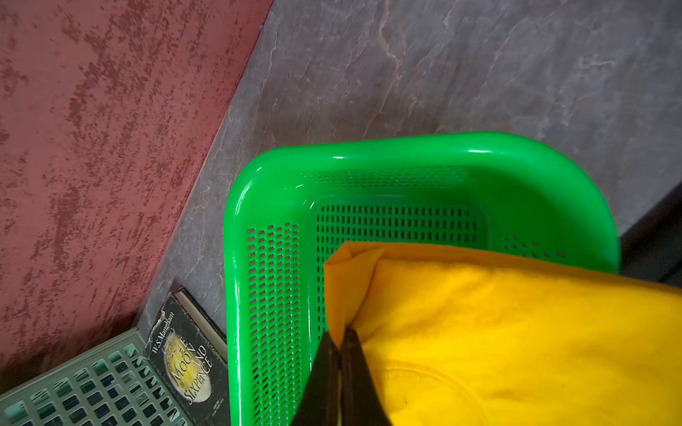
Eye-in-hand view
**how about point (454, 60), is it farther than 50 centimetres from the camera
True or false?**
False.

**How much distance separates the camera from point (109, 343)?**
Around 41.6 centimetres.

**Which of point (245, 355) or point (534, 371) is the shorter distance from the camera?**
Point (534, 371).

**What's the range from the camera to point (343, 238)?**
Around 28.1 centimetres.

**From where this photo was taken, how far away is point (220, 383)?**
Around 35.4 centimetres.

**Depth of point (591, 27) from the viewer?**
Around 19.2 centimetres.

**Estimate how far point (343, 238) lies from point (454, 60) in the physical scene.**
Around 20.2 centimetres.

